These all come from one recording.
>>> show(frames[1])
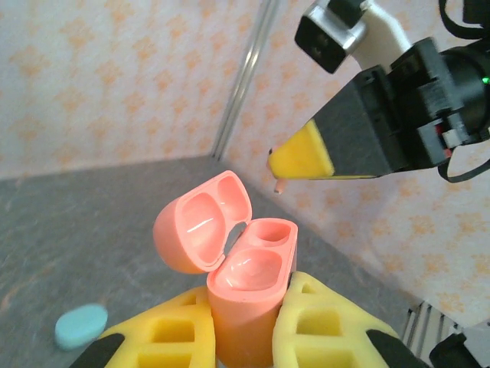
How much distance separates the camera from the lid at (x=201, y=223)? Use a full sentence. The range from the camera to the lid at (x=201, y=223) is 9.2 cm.
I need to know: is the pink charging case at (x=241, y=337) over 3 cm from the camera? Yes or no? yes
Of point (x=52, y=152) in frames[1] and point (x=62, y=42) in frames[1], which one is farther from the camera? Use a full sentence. Comparing how far point (x=62, y=42) in frames[1] and point (x=52, y=152) in frames[1] are from the camera, the farther is point (x=52, y=152) in frames[1].
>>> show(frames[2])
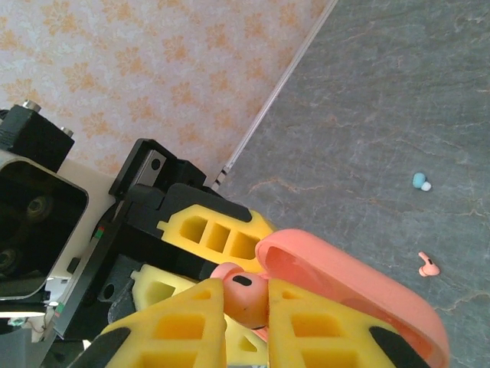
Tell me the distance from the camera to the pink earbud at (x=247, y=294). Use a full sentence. Looking through the camera, the pink earbud at (x=247, y=294) is about 8.4 cm away.
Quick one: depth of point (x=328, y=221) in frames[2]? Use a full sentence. From where the picture was taken, point (x=328, y=221) in frames[2] is about 49.2 cm away.
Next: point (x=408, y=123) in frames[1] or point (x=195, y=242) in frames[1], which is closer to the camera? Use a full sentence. Comparing how far point (x=408, y=123) in frames[1] and point (x=195, y=242) in frames[1] are from the camera, the nearer is point (x=195, y=242) in frames[1].
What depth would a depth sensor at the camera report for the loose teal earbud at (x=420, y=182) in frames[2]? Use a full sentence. Along the camera's viewing axis, the loose teal earbud at (x=420, y=182) in frames[2] is 40.4 cm out.
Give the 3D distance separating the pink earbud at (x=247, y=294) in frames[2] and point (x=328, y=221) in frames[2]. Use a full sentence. The straight-line distance between the pink earbud at (x=247, y=294) in frames[2] and point (x=328, y=221) in frames[2] is 43.0 cm.
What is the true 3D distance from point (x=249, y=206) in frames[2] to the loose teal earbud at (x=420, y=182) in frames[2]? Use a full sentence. Point (x=249, y=206) in frames[2] and the loose teal earbud at (x=420, y=182) in frames[2] sit about 32.8 cm from each other.
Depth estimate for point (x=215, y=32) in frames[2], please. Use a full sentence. The photo places point (x=215, y=32) in frames[2] at a depth of 63.0 cm.
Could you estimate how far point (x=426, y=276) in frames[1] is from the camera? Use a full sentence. The distance from the camera to point (x=426, y=276) in frames[1] is 71.6 cm.
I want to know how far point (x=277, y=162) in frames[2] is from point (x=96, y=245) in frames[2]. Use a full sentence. The segment joining point (x=277, y=162) in frames[2] and point (x=96, y=245) in frames[2] has a length of 50.1 cm.
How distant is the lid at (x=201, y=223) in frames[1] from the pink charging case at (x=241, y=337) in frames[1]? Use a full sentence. From the pink charging case at (x=241, y=337) in frames[1] to the lid at (x=201, y=223) in frames[1] it is 3.4 cm.
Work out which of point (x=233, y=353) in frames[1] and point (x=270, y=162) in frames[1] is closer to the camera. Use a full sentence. Point (x=233, y=353) in frames[1] and point (x=270, y=162) in frames[1] differ in depth, and the closer of them is point (x=233, y=353) in frames[1].
